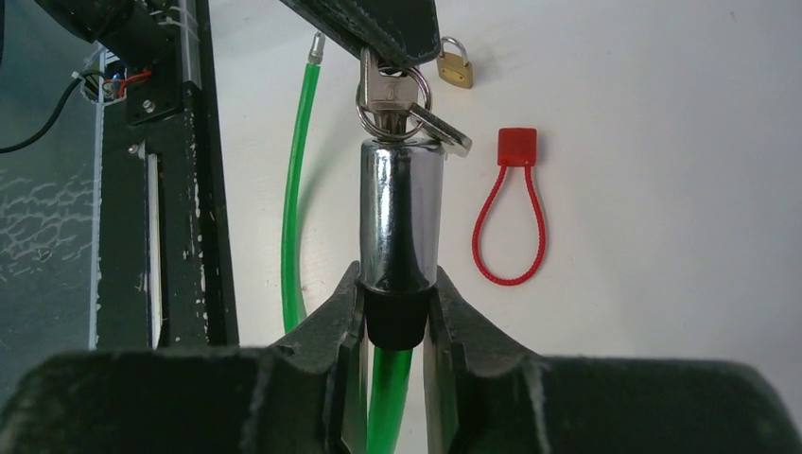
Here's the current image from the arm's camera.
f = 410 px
Q1. The chrome cylinder at pixel (402, 165) — how wide is it in reality (meters)?
A1. 0.020

Q2. What would a ruler say the chrome cylinder at pixel (402, 165) is, lengthwise (meters)?
A2. 0.039

